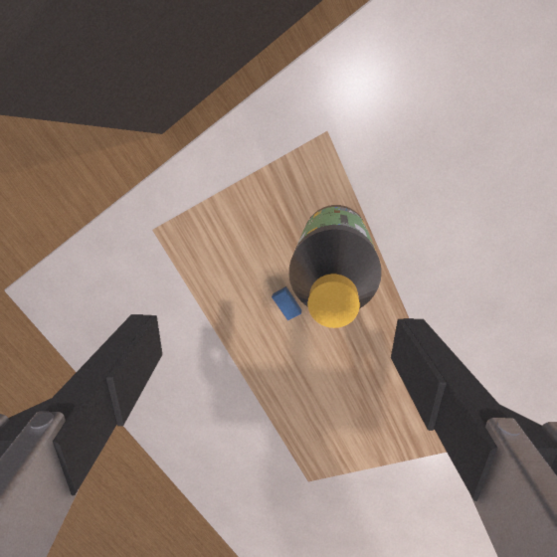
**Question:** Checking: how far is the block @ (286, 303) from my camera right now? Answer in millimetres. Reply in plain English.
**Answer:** The z-distance from the camera to the block @ (286, 303) is 379mm.

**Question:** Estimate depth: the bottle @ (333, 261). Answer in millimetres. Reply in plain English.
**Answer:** The bottle @ (333, 261) appears at a camera distance of 211mm.

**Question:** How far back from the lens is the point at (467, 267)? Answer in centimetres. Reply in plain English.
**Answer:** The point at (467, 267) is at a depth of 34.4cm.

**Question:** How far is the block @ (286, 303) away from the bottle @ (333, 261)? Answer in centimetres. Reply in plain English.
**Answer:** A straight line from the block @ (286, 303) to the bottle @ (333, 261) would be 17.5cm long.

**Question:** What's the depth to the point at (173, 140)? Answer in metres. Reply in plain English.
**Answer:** Relative to the camera, the point at (173, 140) sits at a depth of 1.177m.

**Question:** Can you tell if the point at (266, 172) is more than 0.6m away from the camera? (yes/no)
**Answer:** No.

